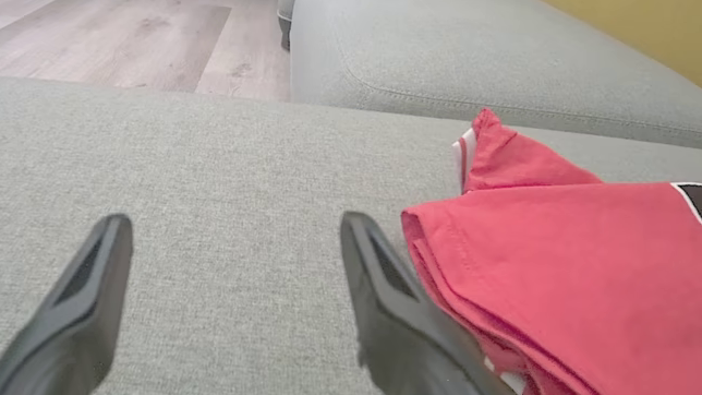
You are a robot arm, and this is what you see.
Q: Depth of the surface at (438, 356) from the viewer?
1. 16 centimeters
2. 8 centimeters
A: 2. 8 centimeters
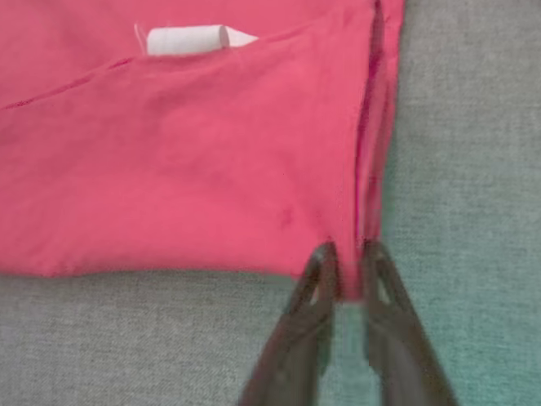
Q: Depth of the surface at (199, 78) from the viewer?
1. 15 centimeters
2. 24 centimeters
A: 1. 15 centimeters
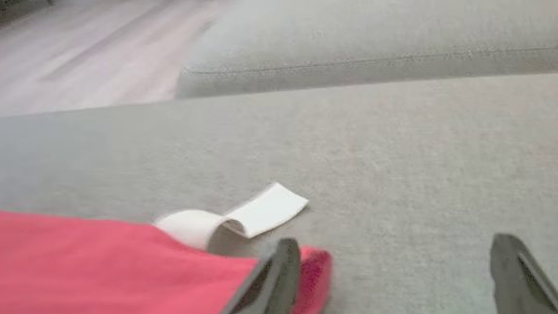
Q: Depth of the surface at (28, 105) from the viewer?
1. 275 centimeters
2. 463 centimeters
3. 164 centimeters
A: 3. 164 centimeters
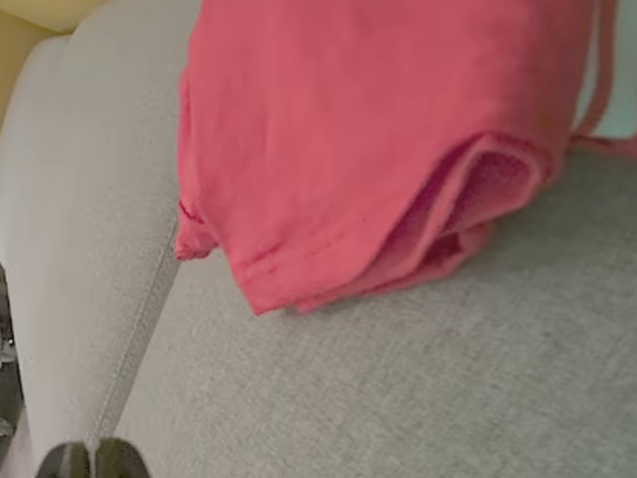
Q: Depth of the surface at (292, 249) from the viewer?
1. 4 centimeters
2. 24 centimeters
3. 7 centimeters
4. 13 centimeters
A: 2. 24 centimeters
